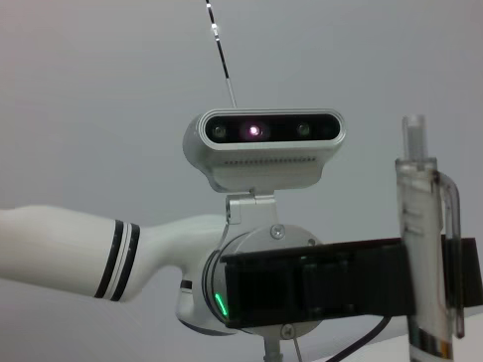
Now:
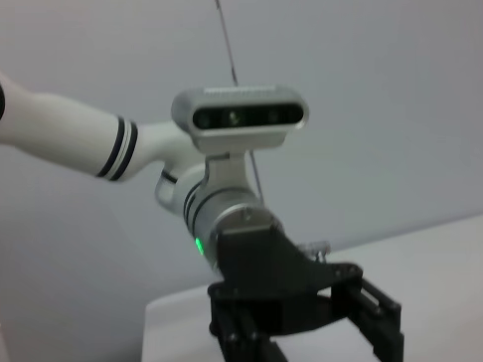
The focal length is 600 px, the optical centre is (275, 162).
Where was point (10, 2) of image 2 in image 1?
[7, 76]
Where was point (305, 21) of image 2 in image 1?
[325, 74]
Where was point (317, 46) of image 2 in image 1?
[339, 100]
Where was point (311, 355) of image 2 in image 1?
out of view
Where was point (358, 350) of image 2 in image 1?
out of view
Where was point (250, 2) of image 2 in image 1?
[263, 57]
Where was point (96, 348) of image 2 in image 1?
out of view
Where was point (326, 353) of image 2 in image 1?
out of view
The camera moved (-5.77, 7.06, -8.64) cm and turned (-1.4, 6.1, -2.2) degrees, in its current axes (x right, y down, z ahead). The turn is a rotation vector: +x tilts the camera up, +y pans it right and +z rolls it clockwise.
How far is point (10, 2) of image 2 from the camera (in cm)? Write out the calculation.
Match in image 1: (7, 76)
Lens distortion: small
Corrected for the turn = (7, 76) rotated by (1.4, -6.1, 2.2) degrees = (-71, 44)
Shift in x = -71 - 10 = -81 px
Pixels from centre = -71 - 275 = -346 px
Depth = (focal length * move right - pixels from centre * move ahead) / shift = (600 * (-5.77) - (-346) * (-8.64)) / (-81) = (-3462 - 2989.44) / (-81) = -6451.44 / (-81) = 79.6 cm
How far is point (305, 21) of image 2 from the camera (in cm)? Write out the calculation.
Match in image 1: (325, 74)
Lens distortion: small
Corrected for the turn = (325, 74) rotated by (1.4, -6.1, 2.2) degrees = (265, 60)
Shift in x = 265 - 305 = -40 px
Pixels from centre = 265 - 275 = -10 px
Depth = (focal length * move right - pixels from centre * move ahead) / shift = (600 * (-5.77) - (-10) * (-8.64)) / (-40) = (-3462 - 86.4) / (-40) = -3548.4 / (-40) = 88.7 cm
